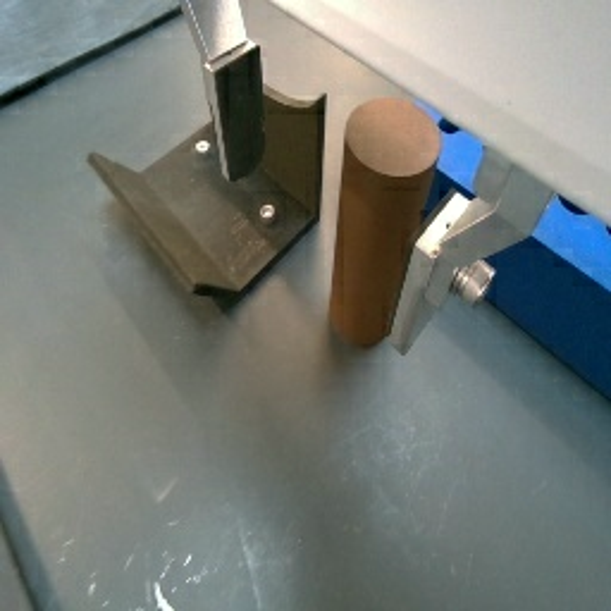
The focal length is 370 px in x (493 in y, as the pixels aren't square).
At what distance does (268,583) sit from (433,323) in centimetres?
14.5

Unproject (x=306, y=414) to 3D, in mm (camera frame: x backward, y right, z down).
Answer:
(-207, 4, 45)

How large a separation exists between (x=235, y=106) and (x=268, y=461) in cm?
13.1

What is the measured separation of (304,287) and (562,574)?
173 mm

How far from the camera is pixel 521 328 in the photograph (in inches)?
9.02

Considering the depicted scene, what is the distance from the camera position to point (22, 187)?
0.940ft

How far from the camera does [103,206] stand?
0.910 ft

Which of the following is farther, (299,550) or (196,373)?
(196,373)

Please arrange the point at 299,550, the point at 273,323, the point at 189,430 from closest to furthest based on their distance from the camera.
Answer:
the point at 299,550
the point at 189,430
the point at 273,323

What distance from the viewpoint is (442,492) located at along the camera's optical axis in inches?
7.42

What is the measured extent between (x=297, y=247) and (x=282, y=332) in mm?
53

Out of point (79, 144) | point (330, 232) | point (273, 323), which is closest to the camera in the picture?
point (273, 323)

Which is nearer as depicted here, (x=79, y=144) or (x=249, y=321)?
(x=249, y=321)

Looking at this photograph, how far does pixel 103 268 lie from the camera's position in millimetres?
252

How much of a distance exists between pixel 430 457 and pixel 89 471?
180 mm

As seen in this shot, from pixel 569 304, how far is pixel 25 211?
0.36 metres

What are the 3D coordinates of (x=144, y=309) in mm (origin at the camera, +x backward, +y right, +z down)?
(-238, -99, 2)

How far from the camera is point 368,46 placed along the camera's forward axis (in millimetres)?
82

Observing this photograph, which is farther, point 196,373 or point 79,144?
point 79,144

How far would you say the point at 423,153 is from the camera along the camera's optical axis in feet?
0.48

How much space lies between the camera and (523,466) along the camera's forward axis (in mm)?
194

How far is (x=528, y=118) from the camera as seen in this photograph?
62 millimetres

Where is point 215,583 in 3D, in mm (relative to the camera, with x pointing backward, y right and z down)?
(-172, -38, 97)
